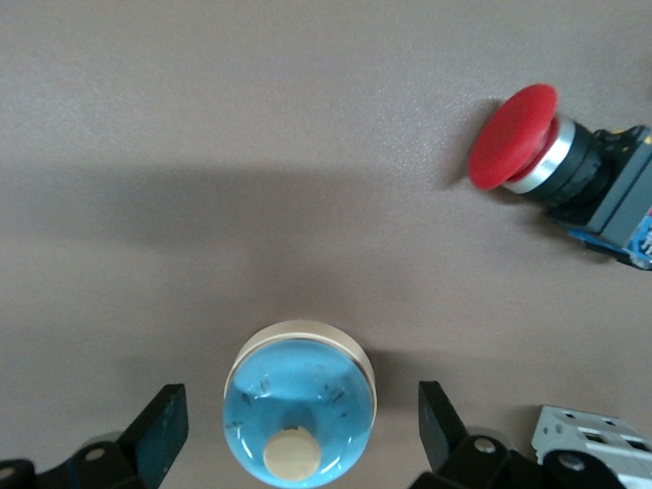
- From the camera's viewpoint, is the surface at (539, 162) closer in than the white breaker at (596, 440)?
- Yes
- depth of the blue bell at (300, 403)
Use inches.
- 5.4in
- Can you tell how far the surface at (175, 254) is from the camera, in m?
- 0.165m
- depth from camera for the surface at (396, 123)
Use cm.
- 15.2cm
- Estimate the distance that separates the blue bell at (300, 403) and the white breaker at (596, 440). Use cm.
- 11.6cm
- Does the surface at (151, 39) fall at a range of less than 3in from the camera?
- No
